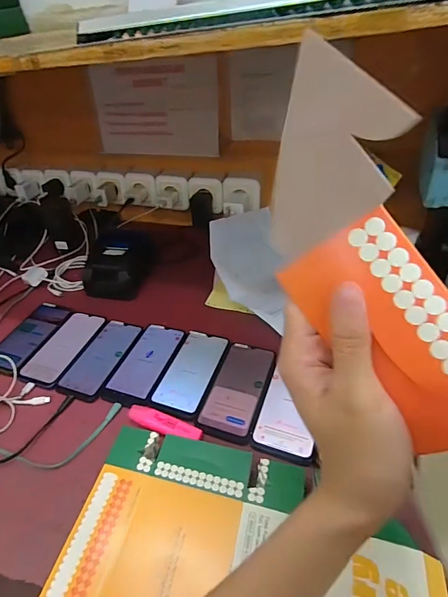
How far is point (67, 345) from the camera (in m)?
0.65
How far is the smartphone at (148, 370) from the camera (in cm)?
61.1
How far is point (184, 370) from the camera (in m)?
0.58
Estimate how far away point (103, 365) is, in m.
0.63
